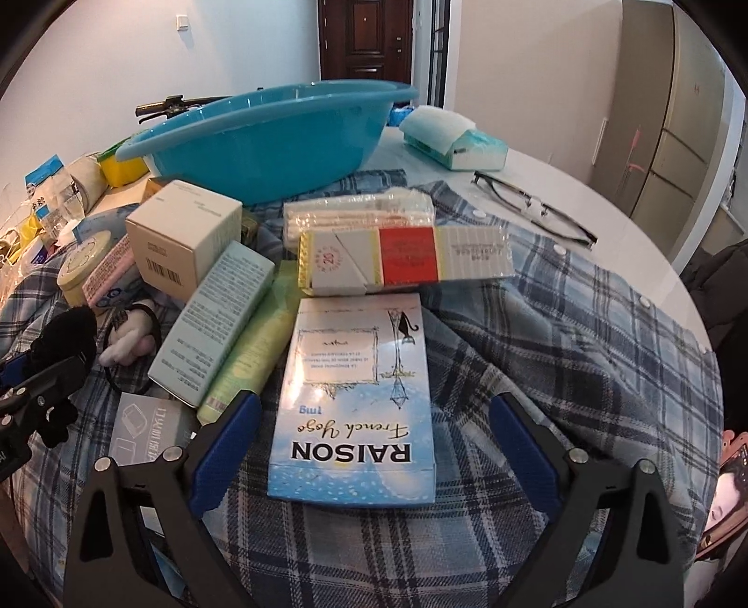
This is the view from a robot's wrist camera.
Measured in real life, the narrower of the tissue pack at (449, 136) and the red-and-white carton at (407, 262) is the red-and-white carton.
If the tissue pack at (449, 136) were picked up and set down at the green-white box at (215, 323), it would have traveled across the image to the left.
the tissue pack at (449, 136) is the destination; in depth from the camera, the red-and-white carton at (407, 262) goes farther
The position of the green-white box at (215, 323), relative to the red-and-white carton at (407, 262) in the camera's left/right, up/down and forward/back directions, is 8.3 centimetres left, 2.4 centimetres down and 0.7 centimetres forward.
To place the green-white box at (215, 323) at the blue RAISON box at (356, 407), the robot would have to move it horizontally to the right in the image.
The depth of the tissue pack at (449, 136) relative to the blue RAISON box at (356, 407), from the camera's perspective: farther.
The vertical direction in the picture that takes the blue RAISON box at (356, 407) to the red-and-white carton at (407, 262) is up.
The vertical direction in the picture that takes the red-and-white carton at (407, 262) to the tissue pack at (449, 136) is up.
